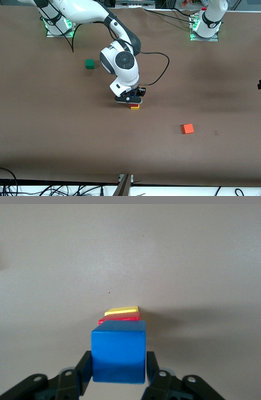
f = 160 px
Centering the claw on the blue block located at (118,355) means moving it 0.001 m to the left and 0.015 m up.
